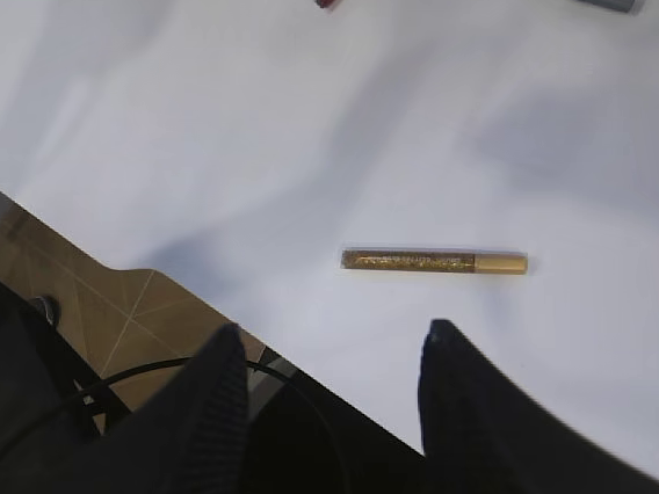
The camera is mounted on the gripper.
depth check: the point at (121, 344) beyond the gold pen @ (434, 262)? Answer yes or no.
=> yes
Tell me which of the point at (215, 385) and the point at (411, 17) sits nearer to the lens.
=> the point at (215, 385)
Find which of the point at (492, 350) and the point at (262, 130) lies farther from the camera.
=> the point at (262, 130)
